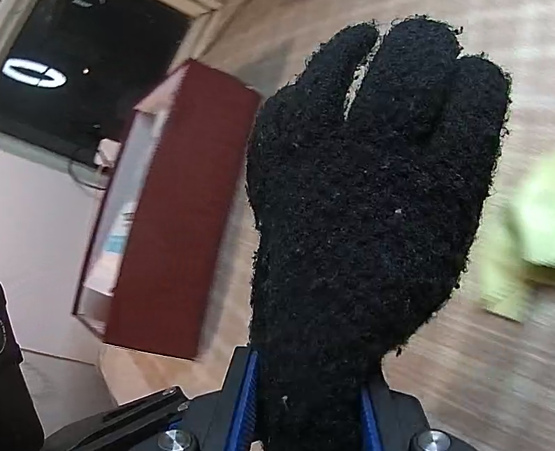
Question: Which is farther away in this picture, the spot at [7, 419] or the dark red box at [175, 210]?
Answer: The dark red box at [175, 210]

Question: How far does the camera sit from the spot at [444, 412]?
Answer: 7.9 inches

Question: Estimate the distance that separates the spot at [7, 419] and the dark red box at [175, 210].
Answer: 12.6 inches

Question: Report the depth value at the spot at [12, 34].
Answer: 23.2 inches

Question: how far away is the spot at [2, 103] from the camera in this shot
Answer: 24.1 inches

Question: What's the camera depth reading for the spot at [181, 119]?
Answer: 16.7 inches

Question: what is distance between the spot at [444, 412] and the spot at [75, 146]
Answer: 28.1 inches

